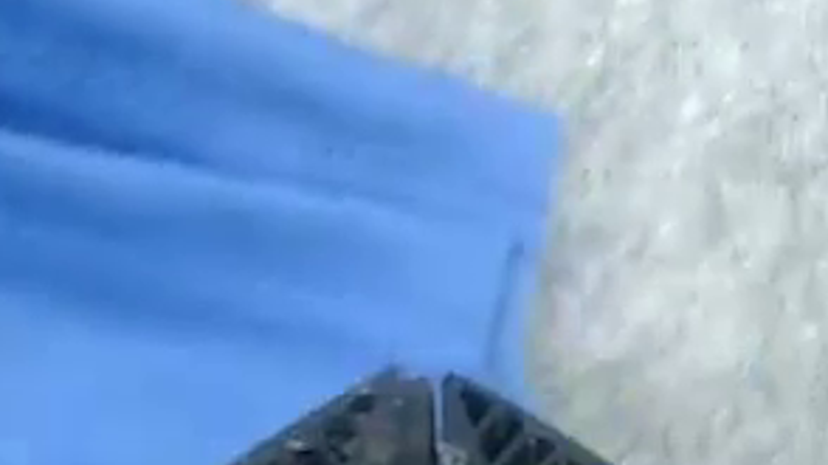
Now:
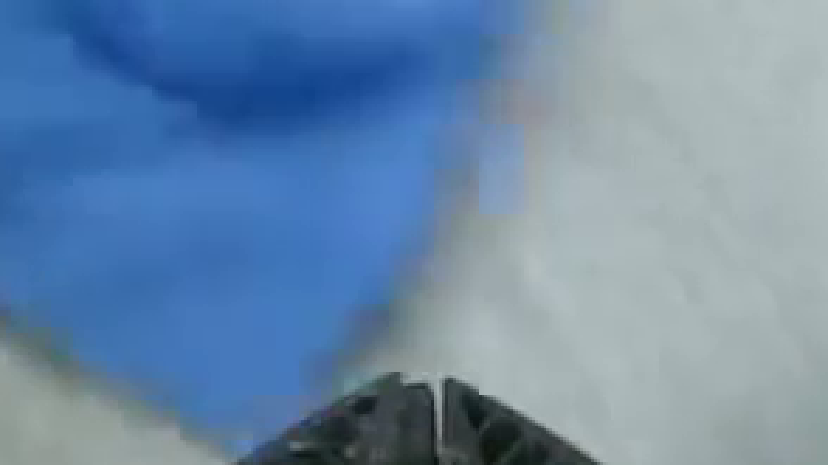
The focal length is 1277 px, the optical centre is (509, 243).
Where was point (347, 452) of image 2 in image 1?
on the gripper
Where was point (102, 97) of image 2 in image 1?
out of view
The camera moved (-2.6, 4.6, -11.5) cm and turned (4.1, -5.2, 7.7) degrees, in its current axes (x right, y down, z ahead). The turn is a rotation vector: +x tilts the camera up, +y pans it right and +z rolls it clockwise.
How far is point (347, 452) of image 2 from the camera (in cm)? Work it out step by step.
In image 1: it moves with the camera, so can't triangulate
Estimated depth ≈ 12.2 cm
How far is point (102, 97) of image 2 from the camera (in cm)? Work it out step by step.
In image 1: out of view, so can't triangulate
Estimated depth ≈ 25.2 cm
